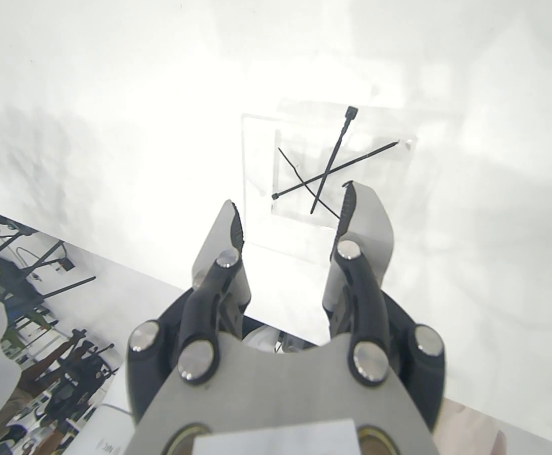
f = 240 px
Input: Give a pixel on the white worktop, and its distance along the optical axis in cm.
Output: column 116, row 77, 19.4 cm
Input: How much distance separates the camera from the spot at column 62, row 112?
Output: 24.8 cm
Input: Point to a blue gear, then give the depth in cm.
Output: not visible
